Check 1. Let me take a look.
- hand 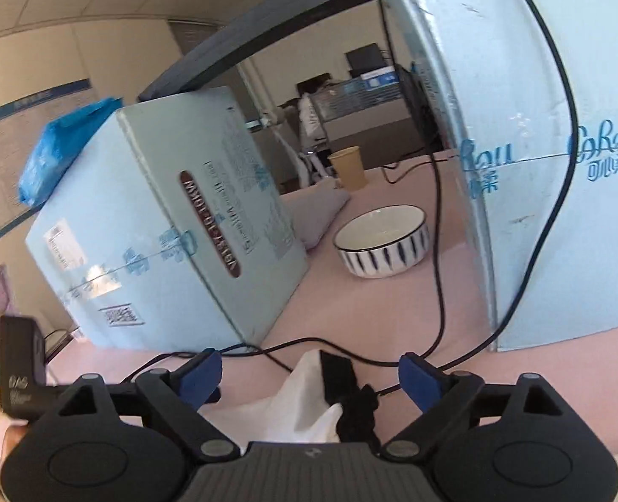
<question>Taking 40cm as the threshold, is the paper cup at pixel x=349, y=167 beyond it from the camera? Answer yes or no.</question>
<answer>yes</answer>
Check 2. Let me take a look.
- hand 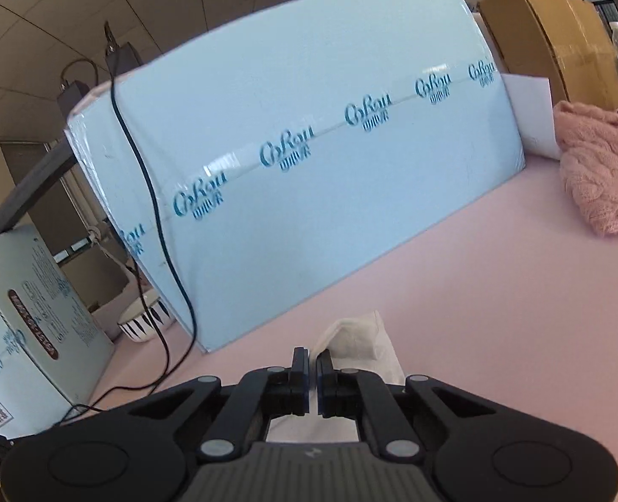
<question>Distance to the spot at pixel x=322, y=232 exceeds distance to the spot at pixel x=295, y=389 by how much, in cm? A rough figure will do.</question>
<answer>approximately 21cm</answer>
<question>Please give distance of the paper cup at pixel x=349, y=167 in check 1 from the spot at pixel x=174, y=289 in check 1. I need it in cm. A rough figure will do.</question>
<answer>approximately 50cm</answer>
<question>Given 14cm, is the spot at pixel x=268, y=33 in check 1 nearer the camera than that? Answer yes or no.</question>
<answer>no</answer>
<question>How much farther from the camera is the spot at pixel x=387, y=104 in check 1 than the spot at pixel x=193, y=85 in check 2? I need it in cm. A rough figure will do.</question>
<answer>166cm</answer>
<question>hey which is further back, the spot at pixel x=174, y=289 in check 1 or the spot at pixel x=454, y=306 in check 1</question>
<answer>the spot at pixel x=174, y=289 in check 1</answer>
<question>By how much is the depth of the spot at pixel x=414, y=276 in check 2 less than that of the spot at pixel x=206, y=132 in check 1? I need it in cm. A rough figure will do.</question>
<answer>6cm</answer>
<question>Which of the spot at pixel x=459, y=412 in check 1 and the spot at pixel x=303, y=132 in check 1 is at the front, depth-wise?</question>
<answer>the spot at pixel x=459, y=412 in check 1</answer>
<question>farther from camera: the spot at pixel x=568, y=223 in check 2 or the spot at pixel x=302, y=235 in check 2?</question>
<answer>the spot at pixel x=302, y=235 in check 2</answer>
